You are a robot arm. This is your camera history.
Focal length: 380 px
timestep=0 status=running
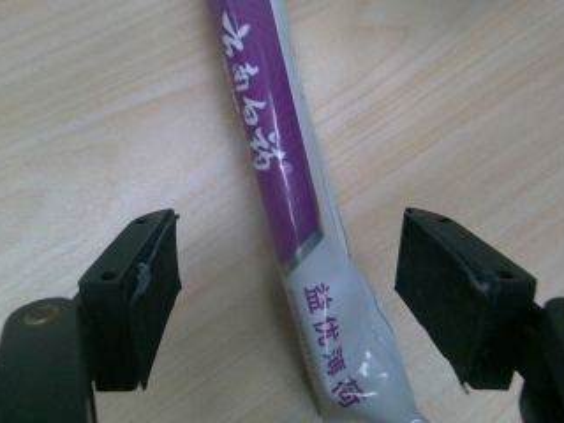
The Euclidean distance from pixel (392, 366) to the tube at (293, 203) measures 5.9 centimeters.
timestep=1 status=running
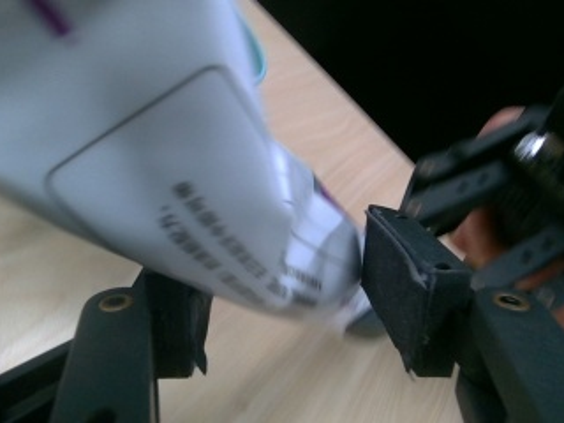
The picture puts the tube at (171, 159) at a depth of 5.6 centimeters.
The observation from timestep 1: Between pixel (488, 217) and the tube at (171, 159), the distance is 18.0 centimeters.
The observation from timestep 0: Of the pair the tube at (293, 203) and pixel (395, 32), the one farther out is pixel (395, 32).
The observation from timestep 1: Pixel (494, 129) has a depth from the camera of 18.6 centimeters.
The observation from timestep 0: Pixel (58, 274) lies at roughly 12.7 centimeters from the camera.
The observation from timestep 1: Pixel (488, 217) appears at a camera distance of 19.3 centimeters.
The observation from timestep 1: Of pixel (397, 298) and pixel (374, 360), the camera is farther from pixel (374, 360).
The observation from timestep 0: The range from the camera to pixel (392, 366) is 12.2 centimeters.
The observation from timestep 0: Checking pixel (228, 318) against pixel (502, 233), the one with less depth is pixel (228, 318).
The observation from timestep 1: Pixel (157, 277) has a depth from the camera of 7.4 centimeters.
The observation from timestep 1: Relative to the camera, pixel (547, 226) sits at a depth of 16.4 centimeters.
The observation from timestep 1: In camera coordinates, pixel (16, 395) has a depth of 5.7 centimeters.
